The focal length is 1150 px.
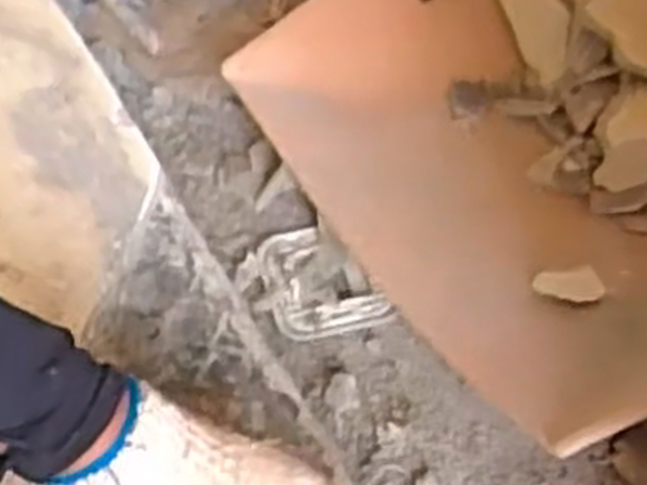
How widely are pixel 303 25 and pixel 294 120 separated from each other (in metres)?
0.083

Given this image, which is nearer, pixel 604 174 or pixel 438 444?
pixel 438 444

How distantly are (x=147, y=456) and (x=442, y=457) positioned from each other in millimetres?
271

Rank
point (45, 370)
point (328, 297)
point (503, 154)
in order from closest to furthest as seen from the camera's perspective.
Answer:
point (45, 370) → point (328, 297) → point (503, 154)

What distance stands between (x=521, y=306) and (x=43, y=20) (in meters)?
0.349

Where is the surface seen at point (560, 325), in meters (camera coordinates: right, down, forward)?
(0.141, 0.049, 0.676)

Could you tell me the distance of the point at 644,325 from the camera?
67.5 cm

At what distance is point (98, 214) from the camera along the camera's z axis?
65.0 cm

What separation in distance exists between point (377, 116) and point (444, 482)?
276 millimetres

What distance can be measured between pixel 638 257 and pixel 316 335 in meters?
0.219

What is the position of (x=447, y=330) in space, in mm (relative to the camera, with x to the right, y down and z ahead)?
(73, 51, 670)

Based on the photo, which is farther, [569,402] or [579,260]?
[579,260]

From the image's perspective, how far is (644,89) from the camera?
0.812 metres

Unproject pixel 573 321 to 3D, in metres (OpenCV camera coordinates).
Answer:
(0.150, 0.047, 0.680)

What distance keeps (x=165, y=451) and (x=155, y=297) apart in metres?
0.203

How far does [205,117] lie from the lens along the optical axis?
845mm

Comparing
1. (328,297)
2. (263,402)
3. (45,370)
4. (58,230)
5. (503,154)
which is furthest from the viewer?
(503,154)

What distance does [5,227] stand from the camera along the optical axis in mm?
643

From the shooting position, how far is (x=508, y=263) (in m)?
0.718

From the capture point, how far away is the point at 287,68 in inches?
30.96

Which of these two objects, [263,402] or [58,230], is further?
[58,230]

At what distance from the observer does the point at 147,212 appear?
655 millimetres

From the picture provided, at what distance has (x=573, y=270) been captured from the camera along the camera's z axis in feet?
2.324
